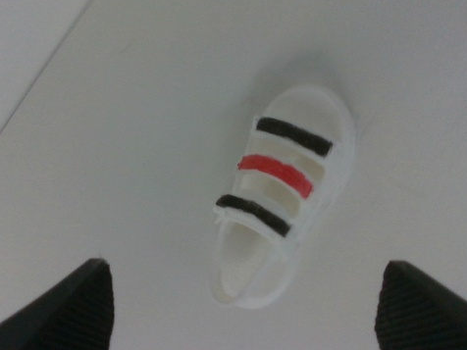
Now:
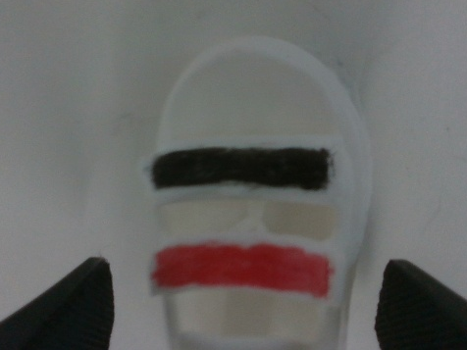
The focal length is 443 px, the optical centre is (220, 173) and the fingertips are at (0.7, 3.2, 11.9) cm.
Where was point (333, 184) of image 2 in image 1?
[328, 157]
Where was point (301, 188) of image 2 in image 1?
[315, 152]
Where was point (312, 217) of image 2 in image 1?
[315, 166]
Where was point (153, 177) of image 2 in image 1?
[257, 124]
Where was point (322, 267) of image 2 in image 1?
[309, 186]
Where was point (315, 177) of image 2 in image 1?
[322, 151]
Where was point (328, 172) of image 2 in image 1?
[328, 151]
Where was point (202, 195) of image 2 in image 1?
[274, 137]
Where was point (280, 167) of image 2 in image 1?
[310, 141]
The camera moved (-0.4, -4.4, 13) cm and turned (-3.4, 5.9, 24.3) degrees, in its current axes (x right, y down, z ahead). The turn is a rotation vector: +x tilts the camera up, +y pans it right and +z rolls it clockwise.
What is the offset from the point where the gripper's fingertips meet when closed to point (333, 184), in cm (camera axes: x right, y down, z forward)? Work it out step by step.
Match in image 1: (328, 157)
Lens distortion: small
With the camera's turn undone = (328, 157) rotated by (3.4, -5.9, -24.3) degrees = (261, 99)
Disparity in y = 99 - 184 = -85 px
Pixels from centre = 99 - 173 = -74 px
Depth = (focal length * move down - pixels from centre * move ahead) / disparity = (443 * (-4.4) - (-74) * 13) / (-85) = (-1949.2 - (-962)) / (-85) = -987.2 / (-85) = 11.6 cm
Right of the camera = (x - centre x) * depth / focal length = (333 - 220) * 11.6 / 443 = 3.0 cm
Down from the camera = (y - centre y) * depth / focal length = (184 - 173) * 11.6 / 443 = 0.3 cm
Offset = (right, down, depth) - fingertips = (3.0, 0.3, 11.6) - (0.7, 3.2, 11.9) = (2.3, -2.9, -0.3) cm
Would the fingertips close on that exact spot? no
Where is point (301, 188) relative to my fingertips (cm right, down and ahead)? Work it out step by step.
Match in image 1: (315, 152)
Lens distortion: small
With the camera's turn undone = (315, 152) rotated by (3.4, -5.9, -24.3) degrees = (248, 99)
Disparity in y = 99 - 188 = -89 px
Pixels from centre = 99 - 173 = -74 px
Depth = (focal length * move down - pixels from centre * move ahead) / disparity = (443 * (-4.4) - (-74) * 13) / (-89) = (-1949.2 - (-962)) / (-89) = -987.2 / (-89) = 11.1 cm
Right of the camera = (x - centre x) * depth / focal length = (301 - 220) * 11.1 / 443 = 2.0 cm
Down from the camera = (y - centre y) * depth / focal length = (188 - 173) * 11.1 / 443 = 0.4 cm
Offset = (right, down, depth) - fingertips = (2.0, 0.4, 11.1) - (0.7, 3.2, 11.9) = (1.3, -2.8, -0.8) cm
Would the fingertips close on that exact spot? no
